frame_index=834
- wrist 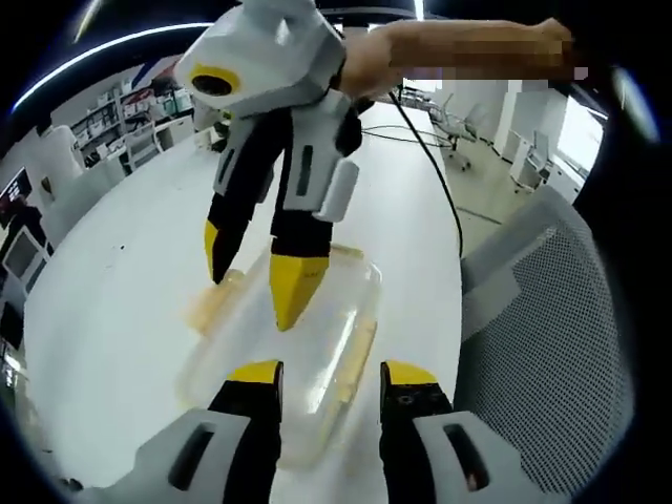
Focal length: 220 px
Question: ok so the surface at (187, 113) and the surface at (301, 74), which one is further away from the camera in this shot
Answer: The surface at (187, 113)

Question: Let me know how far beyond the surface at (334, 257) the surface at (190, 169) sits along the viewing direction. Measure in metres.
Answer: Approximately 0.236 m

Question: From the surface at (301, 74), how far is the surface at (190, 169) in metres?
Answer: Approximately 0.631 m

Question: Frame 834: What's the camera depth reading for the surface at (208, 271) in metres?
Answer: Approximately 0.263 m

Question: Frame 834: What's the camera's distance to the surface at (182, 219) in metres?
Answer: Approximately 0.345 m

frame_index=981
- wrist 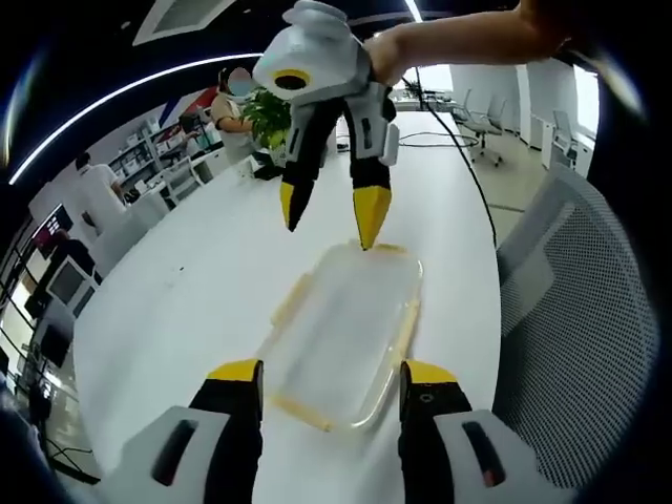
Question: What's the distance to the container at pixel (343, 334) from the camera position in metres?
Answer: Approximately 0.238 m

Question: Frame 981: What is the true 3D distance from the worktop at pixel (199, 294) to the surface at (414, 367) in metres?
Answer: Approximately 0.373 m

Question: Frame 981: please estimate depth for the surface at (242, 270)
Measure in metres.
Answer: Approximately 0.364 m

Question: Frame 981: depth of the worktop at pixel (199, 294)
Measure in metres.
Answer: Approximately 0.342 m

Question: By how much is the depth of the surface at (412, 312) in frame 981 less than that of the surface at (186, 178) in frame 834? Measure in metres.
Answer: 0.242 m

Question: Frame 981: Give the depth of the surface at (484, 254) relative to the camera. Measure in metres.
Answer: Approximately 0.270 m

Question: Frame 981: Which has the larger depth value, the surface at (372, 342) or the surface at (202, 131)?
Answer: The surface at (202, 131)

